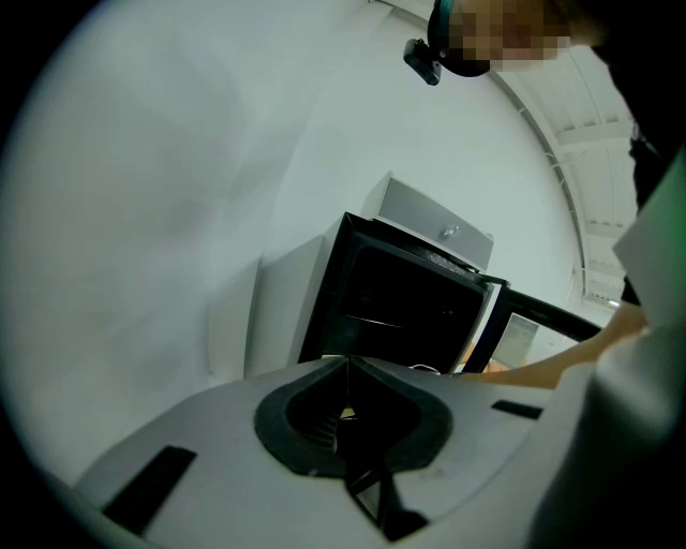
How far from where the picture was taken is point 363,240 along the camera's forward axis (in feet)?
0.693

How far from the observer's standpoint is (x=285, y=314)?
542mm

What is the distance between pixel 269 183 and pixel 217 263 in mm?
289

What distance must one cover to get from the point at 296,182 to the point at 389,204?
38.9 cm

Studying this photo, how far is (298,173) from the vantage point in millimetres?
455

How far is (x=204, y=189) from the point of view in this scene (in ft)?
1.001

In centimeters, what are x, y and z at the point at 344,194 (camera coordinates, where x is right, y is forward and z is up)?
(0.2, 49.9, 26.4)

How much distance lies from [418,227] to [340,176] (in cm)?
39.1

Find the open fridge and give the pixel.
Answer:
[406,311]

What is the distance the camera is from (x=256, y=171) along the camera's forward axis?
0.396m

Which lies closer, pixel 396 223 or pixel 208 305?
pixel 396 223

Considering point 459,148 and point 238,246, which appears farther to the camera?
point 459,148

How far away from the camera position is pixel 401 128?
0.479 metres

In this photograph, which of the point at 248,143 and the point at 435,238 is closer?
the point at 435,238

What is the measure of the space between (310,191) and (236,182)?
228 millimetres

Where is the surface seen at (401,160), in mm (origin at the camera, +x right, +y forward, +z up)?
(212, 507, 425)

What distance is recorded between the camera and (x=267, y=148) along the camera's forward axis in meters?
0.388

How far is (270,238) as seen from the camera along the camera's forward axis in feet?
1.590
